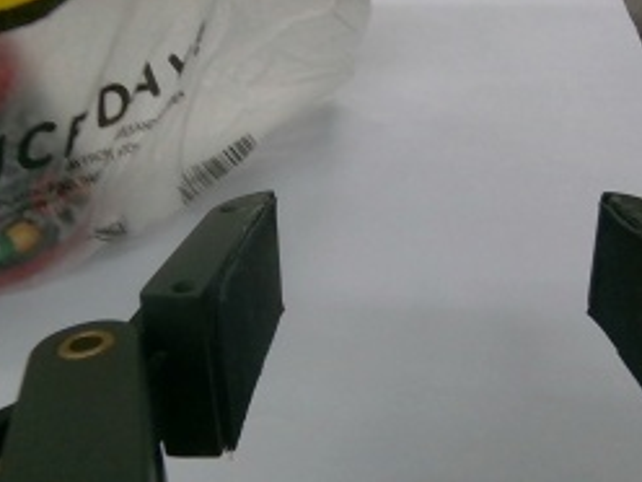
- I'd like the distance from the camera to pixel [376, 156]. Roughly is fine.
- approximately 24 centimetres
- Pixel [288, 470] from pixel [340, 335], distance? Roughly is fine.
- approximately 4 centimetres
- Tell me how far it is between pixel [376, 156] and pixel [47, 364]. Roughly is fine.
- approximately 18 centimetres
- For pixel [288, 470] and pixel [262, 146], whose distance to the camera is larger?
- pixel [262, 146]
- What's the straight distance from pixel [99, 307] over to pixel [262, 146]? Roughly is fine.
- approximately 10 centimetres
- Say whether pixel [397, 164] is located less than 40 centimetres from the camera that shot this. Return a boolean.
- true
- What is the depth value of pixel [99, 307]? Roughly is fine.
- approximately 21 centimetres
